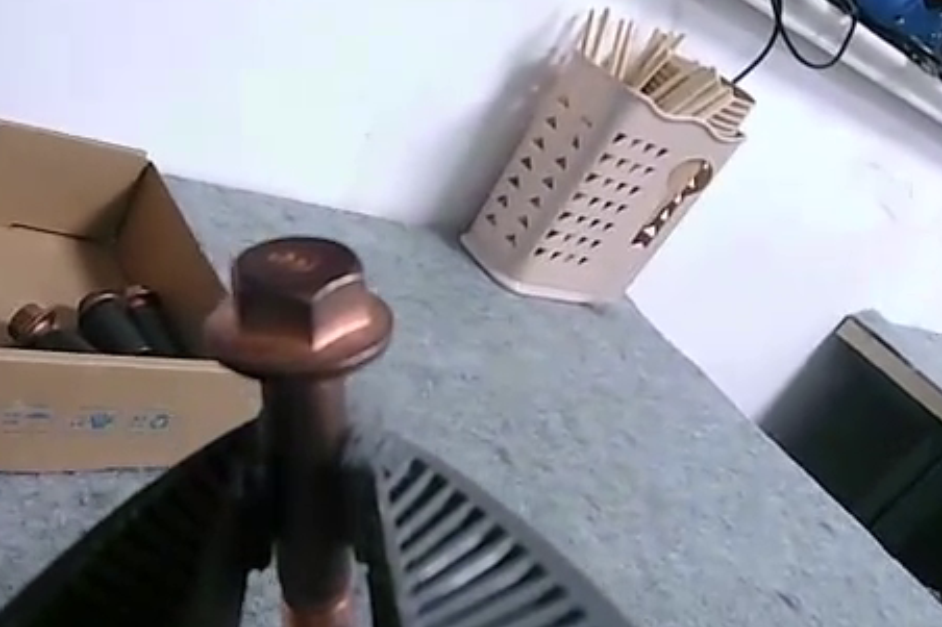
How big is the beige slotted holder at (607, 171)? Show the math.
True size ≈ 15.7 cm
Opposite edges: (540, 297), (651, 103)
Size in pixels = √((651 − 540)² + (297 − 103)²) = 224 px
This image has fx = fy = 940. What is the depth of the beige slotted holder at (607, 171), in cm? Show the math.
Depth = focal length × true size ÷ size in pixels = 940 × 15.7 ÷ 224 = 65.9 cm
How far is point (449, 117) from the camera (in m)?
0.64
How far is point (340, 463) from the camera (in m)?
0.12
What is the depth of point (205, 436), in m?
0.35
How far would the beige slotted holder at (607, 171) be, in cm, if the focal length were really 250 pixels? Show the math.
Depth = focal length × true size ÷ size in pixels = 250 × 15.7 ÷ 224 = 17.5 cm
